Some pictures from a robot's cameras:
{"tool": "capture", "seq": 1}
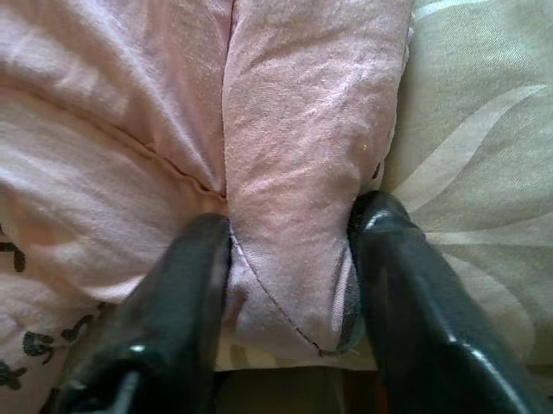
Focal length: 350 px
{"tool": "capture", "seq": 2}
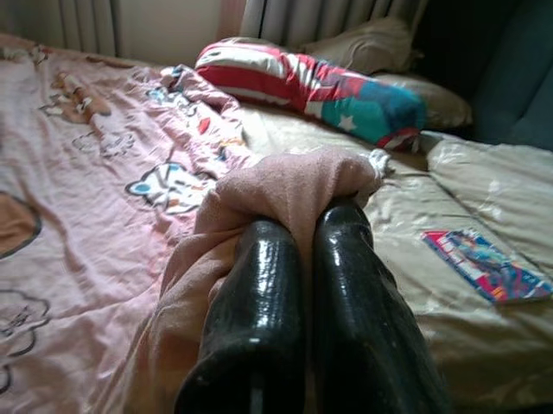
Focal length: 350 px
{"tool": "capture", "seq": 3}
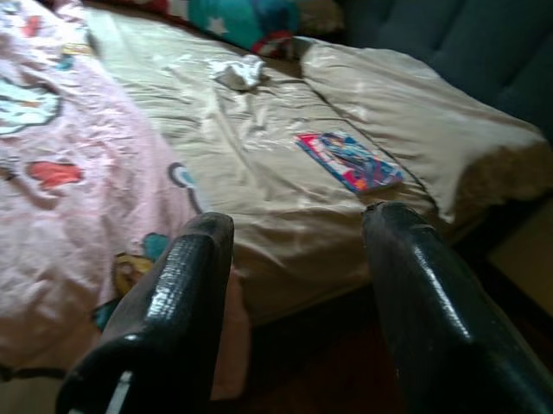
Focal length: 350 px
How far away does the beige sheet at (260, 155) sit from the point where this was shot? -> roughly 706 mm
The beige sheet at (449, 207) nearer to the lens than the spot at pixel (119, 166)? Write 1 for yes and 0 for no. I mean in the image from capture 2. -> 0
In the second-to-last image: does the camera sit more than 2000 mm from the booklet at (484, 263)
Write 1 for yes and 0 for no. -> 0
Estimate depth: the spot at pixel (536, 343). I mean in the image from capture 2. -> roughly 593 mm
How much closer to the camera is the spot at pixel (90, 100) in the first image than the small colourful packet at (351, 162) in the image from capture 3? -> 682 mm
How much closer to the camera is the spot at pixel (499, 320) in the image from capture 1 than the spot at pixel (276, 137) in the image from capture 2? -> 984 mm
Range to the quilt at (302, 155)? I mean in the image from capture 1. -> roughly 85 mm
